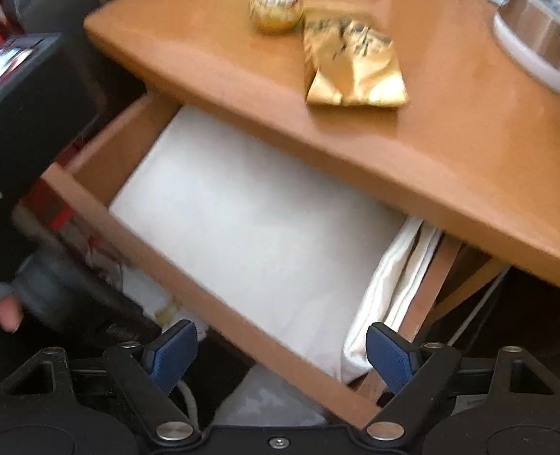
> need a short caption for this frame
Gripper above an open wooden drawer
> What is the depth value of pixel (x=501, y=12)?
9.1 inches
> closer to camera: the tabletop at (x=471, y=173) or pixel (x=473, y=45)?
The tabletop at (x=471, y=173)
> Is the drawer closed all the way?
No, it's pulled open.
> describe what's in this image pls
A wrist-camera view of an open wooden drawer with a pale bottom and a folded white cloth-like item at one end, under a brown tabletop with a shiny gold packet on it, and black gripper parts along the bottom edge.
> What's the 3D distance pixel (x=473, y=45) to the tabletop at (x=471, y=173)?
6.0 inches
